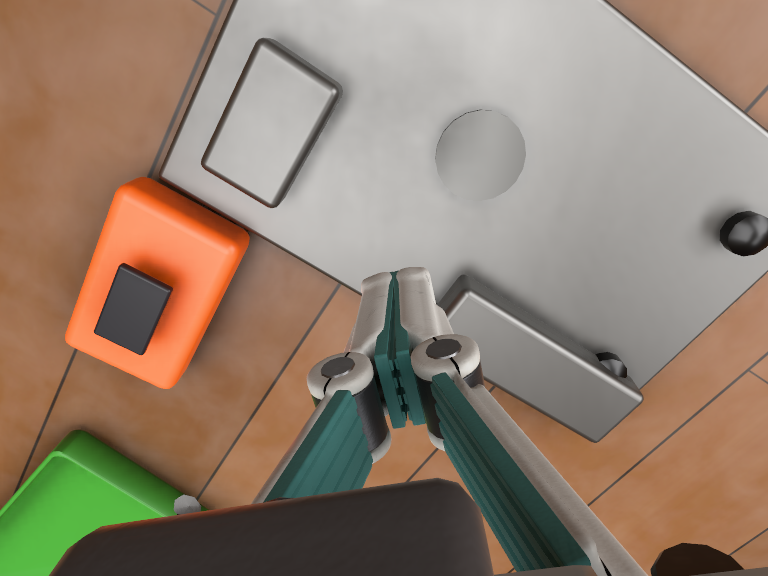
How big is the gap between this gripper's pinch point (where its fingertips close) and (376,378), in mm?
37

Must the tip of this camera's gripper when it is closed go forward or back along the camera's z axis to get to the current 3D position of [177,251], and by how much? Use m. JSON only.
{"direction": "forward", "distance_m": 0.132}

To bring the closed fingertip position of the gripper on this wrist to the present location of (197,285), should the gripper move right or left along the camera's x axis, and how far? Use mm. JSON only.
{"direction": "left", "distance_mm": 123}

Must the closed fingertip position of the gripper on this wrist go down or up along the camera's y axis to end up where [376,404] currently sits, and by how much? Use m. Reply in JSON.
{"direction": "down", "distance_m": 0.019}

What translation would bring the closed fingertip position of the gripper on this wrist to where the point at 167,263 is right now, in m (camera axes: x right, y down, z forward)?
(-0.139, -0.026, 0.136)

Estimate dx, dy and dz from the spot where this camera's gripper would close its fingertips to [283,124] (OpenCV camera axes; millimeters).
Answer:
(-60, -99, 99)

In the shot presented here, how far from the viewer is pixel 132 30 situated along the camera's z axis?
0.934 ft

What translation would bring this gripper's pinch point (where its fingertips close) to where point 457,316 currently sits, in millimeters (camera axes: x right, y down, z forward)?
(40, 7, 140)

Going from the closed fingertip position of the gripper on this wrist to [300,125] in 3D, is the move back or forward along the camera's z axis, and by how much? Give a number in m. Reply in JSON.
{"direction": "forward", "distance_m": 0.099}

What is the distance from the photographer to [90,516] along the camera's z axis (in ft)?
1.488

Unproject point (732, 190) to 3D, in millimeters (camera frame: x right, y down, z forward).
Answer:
(208, -58, 299)

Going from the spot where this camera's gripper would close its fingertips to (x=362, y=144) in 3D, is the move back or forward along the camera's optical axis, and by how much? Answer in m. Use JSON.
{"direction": "forward", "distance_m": 0.126}

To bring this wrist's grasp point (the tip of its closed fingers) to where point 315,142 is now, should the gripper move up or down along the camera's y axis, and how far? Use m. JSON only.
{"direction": "up", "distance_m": 0.095}

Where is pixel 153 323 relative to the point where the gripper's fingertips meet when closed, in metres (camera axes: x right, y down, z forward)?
(-0.147, 0.011, 0.135)

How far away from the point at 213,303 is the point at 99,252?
7.4 centimetres

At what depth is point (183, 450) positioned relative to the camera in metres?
0.419

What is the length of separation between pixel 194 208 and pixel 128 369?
0.407 ft

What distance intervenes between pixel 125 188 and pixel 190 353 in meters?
0.116

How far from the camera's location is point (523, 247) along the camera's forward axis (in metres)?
0.321

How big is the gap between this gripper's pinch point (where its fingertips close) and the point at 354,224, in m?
0.158
